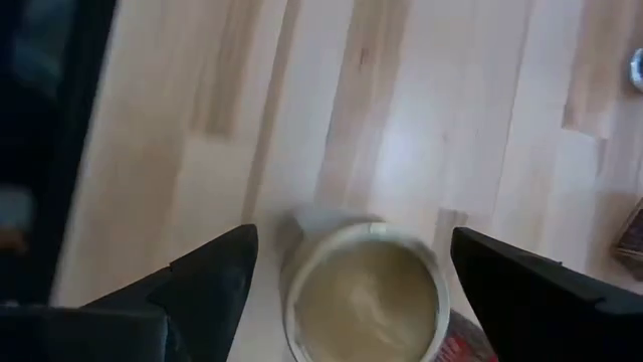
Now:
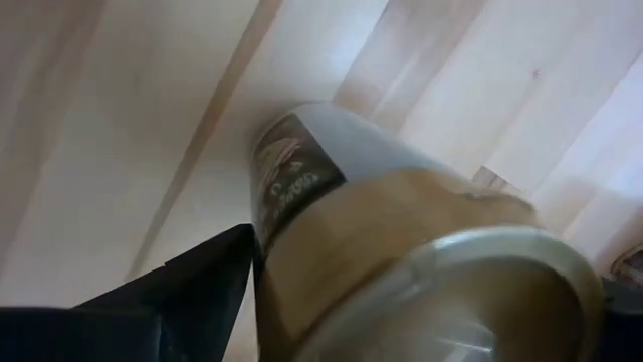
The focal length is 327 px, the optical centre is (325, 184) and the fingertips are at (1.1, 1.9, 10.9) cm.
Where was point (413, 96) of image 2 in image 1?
[367, 177]
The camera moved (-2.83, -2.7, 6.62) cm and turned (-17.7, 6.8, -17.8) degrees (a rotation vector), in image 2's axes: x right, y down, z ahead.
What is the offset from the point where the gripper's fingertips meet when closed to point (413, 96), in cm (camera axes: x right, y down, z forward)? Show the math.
In image 1: (367, 177)
Lens distortion: small
Corrected for the turn = (367, 177) rotated by (17.7, -6.8, 17.8) degrees = (346, 82)
Parallax in x = 346 − 413 = -67 px
Pixels from centre = 346 − 325 = 21 px
Depth = (focal length × move right − pixels from centre × move ahead) / parallax = (327 × (-2.83) − 21 × 6.62) / (-67) = (-925.41 − 139.02) / (-67) = -1064.43 / (-67) = 15.9 cm
Right of the camera = (x − centre x) × depth / focal length = (413 − 325) × 15.9 / 327 = 4.3 cm
Down from the camera = (y − centre y) × depth / focal length = (96 − 184) × 15.9 / 327 = -4.3 cm
From the fingertips = (right, down, depth) − fingertips = (4.3, -4.3, 15.9) − (1.1, 1.9, 10.9) = (3.2, -6.2, 5.0) cm
Between the fingers? no
